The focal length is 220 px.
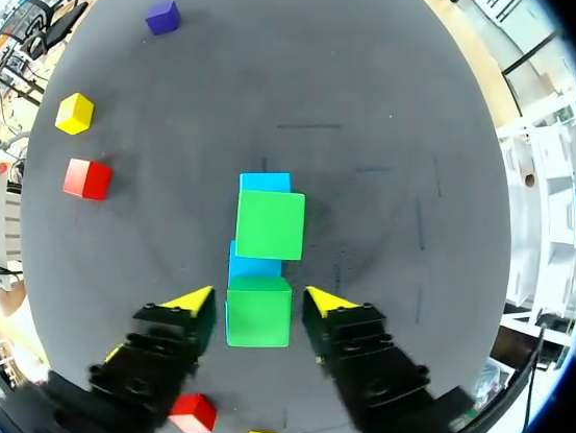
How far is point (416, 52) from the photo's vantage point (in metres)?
0.18

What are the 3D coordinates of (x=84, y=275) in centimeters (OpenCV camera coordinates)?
(-18.5, 5.8, 13.3)

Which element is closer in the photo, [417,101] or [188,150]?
[188,150]

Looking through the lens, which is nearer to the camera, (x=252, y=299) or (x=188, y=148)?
(x=252, y=299)

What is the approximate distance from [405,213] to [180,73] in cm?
23.1

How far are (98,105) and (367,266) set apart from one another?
0.967ft

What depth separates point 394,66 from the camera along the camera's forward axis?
0.568 feet

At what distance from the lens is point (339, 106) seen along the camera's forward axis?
0.16 meters

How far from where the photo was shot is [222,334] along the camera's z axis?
14.5 centimetres

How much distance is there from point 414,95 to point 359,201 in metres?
0.14

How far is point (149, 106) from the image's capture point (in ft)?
0.48

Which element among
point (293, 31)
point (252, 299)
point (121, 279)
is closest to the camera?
point (252, 299)

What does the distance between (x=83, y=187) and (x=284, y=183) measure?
5.92 inches

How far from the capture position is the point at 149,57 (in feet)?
0.49

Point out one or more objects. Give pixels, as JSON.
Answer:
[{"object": "blue cubes", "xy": [250, 262]}]

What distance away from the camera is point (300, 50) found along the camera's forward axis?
0.536 feet

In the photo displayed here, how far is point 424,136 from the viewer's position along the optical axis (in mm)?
171

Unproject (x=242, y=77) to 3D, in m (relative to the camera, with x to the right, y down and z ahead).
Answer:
(-0.036, -0.117, 0.157)
